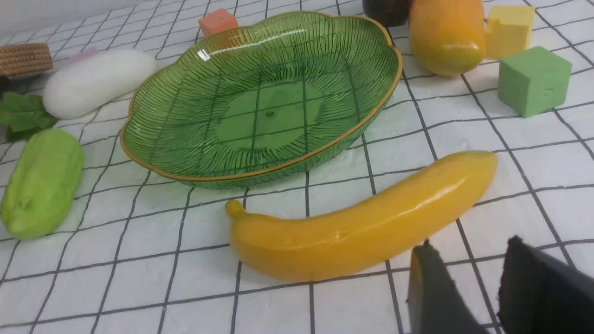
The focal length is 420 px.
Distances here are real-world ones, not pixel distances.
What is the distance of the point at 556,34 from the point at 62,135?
1.491 ft

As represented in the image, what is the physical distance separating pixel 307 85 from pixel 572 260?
27.6 centimetres

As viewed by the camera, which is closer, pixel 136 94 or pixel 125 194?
pixel 125 194

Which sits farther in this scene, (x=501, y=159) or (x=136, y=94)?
(x=136, y=94)

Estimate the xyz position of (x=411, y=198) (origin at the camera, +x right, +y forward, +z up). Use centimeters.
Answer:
(6.1, 24.2, -1.4)

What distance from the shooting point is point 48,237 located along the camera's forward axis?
34.0 centimetres

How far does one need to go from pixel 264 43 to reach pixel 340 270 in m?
0.298

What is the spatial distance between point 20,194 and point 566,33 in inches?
18.80

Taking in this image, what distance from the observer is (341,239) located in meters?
0.233

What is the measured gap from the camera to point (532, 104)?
0.309m

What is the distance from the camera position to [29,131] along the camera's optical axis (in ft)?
1.522

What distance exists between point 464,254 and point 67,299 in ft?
0.860

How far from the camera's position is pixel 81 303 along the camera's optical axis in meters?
0.285

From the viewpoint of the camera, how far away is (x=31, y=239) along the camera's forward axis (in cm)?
34.2

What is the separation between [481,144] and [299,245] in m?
0.159

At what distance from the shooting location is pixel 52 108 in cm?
46.1

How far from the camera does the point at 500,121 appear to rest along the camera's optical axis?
317 mm

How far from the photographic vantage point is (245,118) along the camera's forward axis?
403 mm

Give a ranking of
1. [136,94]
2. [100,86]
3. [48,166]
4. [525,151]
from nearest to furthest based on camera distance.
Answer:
[525,151] < [48,166] < [136,94] < [100,86]

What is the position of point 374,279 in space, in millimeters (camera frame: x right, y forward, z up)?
(40, 246, -62)

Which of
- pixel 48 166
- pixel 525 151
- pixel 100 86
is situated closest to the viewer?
pixel 525 151

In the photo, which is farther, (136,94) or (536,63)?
(136,94)

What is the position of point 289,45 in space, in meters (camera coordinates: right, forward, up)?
(-0.017, 0.451, 0.139)
